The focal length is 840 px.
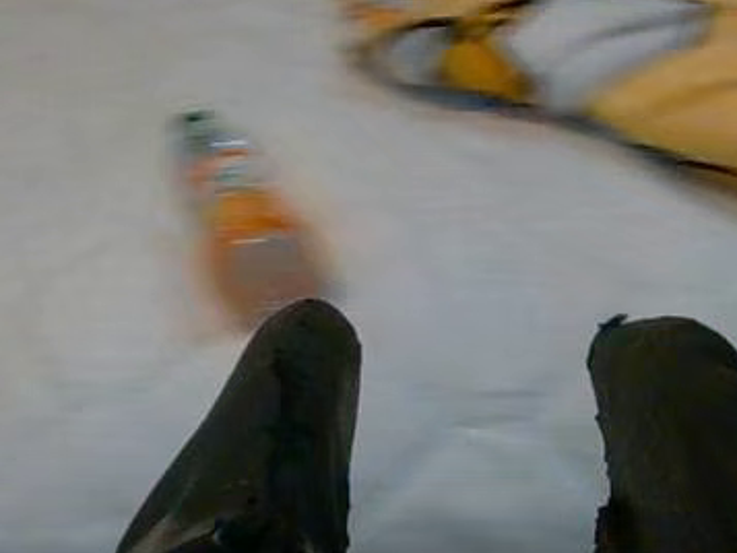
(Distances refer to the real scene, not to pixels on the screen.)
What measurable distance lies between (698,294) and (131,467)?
0.919ft

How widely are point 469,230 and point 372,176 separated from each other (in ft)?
0.278

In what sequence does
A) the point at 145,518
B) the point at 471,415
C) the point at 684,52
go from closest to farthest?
the point at 145,518 < the point at 471,415 < the point at 684,52

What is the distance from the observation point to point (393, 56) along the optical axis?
0.581 metres

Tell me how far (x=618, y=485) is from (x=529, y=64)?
1.465 feet

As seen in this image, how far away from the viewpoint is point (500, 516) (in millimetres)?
372

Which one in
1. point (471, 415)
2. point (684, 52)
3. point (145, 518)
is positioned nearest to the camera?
point (145, 518)

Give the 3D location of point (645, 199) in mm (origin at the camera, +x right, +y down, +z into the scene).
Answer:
(149, -41, 452)

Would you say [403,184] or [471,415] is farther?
[403,184]

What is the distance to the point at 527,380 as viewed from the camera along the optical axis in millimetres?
391

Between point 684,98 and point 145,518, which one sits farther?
point 684,98

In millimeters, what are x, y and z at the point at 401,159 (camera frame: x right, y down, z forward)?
(20, -71, 526)

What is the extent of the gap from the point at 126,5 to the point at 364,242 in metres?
0.513

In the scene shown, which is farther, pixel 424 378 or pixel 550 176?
pixel 550 176

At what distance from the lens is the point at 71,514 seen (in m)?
0.400

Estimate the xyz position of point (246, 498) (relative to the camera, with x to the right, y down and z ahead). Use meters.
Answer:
(-0.010, 0.018, 0.069)

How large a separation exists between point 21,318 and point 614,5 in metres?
0.385

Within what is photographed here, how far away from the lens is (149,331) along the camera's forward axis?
0.448 metres

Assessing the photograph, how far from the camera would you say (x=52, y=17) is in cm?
86.0

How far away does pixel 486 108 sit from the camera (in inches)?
21.81

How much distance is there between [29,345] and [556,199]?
29.3 centimetres

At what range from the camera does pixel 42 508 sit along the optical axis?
0.404m

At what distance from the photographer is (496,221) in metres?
0.461
